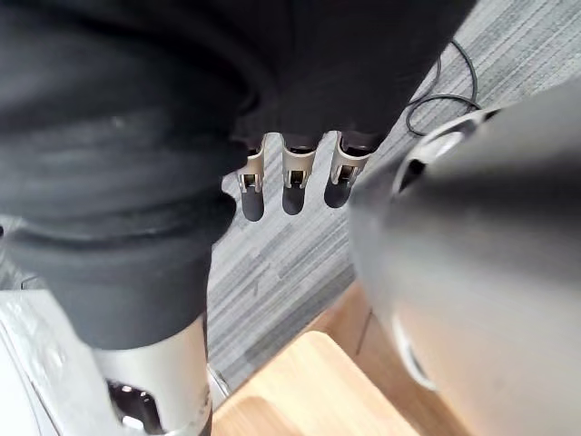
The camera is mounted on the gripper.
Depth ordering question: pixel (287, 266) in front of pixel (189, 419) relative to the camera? No
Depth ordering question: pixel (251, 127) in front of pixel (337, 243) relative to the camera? Yes
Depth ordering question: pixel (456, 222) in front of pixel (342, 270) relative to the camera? Yes
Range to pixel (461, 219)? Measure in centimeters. Depth: 8.1 cm.
